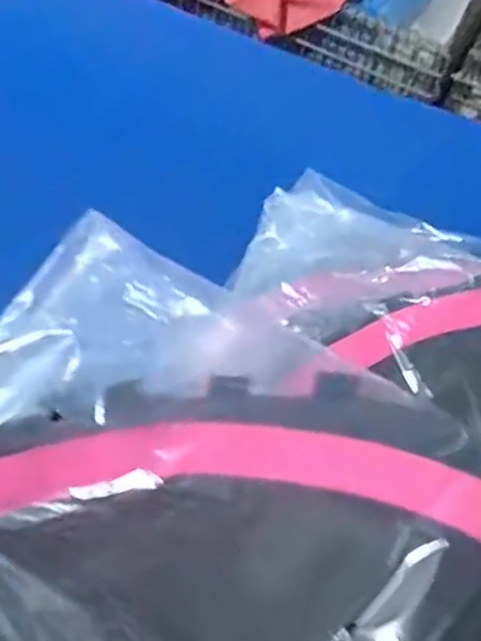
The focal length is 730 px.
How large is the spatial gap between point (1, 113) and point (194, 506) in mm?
1038

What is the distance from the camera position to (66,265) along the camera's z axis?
56.6cm

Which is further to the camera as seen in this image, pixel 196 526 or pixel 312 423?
pixel 312 423

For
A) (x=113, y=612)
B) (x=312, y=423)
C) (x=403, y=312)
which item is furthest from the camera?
(x=403, y=312)

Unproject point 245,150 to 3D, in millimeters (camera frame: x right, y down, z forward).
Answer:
(3, -310, 1374)

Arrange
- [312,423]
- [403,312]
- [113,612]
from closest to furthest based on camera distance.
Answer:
[113,612] → [312,423] → [403,312]

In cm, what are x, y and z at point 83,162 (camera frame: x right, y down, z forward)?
(-28.4, -27.9, 128.8)

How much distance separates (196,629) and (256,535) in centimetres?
7.2

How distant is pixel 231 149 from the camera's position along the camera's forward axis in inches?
53.52

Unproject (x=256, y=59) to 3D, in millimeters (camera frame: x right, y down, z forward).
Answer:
(22, -466, 1347)

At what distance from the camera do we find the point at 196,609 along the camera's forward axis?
1.544 feet

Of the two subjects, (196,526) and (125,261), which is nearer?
(196,526)

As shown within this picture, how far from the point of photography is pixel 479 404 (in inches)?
29.62

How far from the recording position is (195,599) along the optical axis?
18.53 inches

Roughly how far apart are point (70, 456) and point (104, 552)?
0.248ft

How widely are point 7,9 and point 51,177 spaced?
0.344 meters

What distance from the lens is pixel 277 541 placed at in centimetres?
48.2

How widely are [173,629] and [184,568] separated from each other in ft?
0.133

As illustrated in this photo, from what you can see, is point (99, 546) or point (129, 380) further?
point (129, 380)

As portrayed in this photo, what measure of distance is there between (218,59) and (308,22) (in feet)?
1.970

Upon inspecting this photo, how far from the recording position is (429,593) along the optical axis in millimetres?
472

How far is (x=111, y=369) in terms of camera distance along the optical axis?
1.794ft

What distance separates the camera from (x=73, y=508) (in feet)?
1.529
